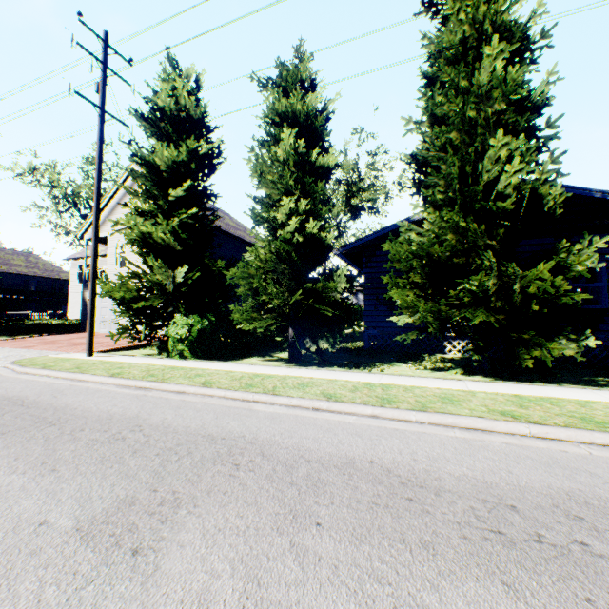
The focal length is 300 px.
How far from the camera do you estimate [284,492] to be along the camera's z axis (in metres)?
2.50

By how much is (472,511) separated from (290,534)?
137 cm

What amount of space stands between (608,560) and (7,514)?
394 centimetres

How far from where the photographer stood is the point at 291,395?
537 cm

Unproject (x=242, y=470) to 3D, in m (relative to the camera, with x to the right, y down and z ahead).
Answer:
(-0.58, 1.56, 2.86)

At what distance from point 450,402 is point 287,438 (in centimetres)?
294

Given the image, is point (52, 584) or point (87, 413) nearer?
point (52, 584)

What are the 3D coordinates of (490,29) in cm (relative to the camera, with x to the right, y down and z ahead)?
(472, -696, 772)

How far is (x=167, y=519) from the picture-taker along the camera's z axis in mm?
2141

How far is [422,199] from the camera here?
9484 millimetres

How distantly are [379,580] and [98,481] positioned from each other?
240 cm

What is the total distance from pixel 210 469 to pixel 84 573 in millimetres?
1238

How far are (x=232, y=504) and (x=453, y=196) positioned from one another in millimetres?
8373

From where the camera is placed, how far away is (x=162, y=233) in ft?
35.7

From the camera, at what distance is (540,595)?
5.15 feet

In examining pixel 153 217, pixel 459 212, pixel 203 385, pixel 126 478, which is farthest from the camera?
pixel 153 217

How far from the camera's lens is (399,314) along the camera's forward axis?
12.6m

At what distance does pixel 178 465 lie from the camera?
294 cm

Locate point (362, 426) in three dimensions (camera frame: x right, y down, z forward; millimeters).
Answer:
(781, 1658, 4129)

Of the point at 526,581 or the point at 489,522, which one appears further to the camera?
the point at 489,522

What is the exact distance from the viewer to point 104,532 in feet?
6.56

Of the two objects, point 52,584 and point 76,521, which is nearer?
point 52,584

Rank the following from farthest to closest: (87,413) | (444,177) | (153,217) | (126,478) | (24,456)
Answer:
(153,217) > (444,177) > (87,413) > (24,456) > (126,478)
